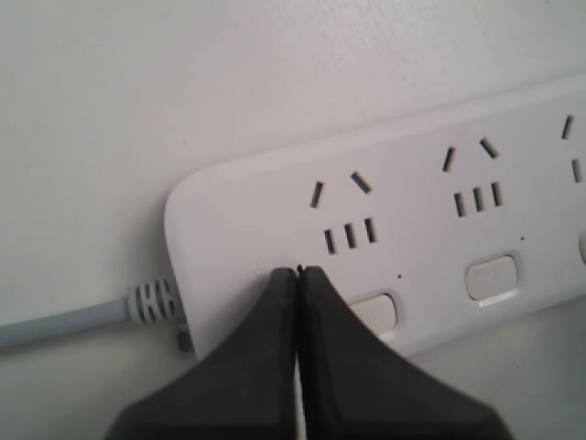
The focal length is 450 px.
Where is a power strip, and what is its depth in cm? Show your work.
Location: (446, 211)
Edges: (368, 128), (424, 348)
Size in the image = sqrt((424 - 368)^2 + (348 - 128)^2) = 227 px
Real size: about 6.9 cm
Depth = focal length * real size / size in the image = 450 * 6.9 / 227 = 13.7 cm
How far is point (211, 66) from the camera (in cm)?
14.2
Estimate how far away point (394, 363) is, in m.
0.072
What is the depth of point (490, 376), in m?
0.173
